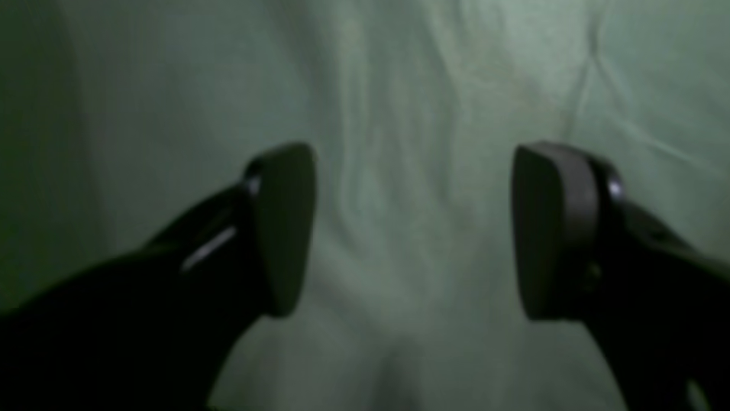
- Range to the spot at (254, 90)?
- Roughly 23.8 cm from the viewpoint.
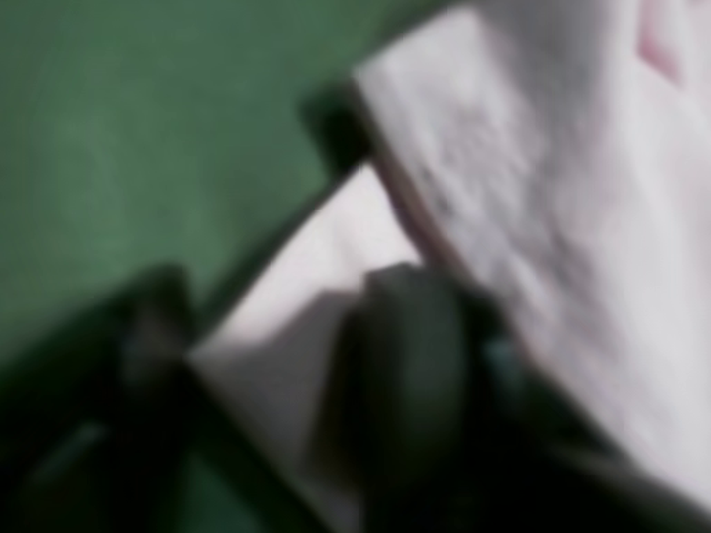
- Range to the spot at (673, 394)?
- Roughly 13.3 cm from the viewpoint.
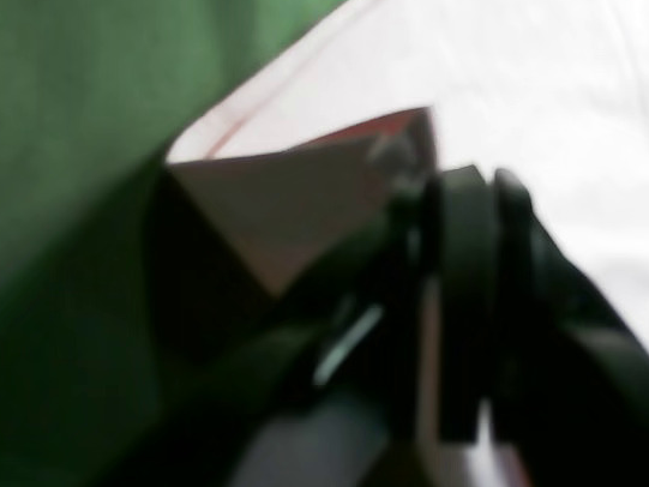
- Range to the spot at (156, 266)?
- Roughly 22.6 cm from the viewpoint.
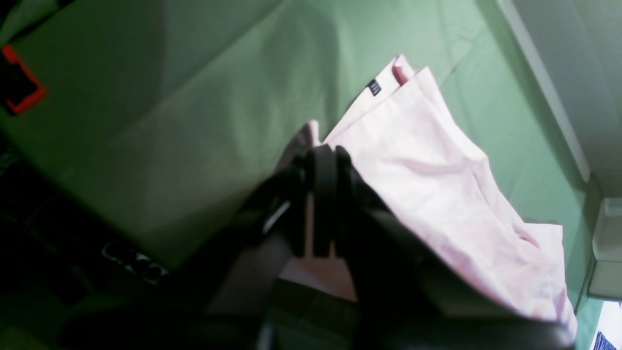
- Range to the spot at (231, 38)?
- Roughly 27.4 cm from the viewpoint.
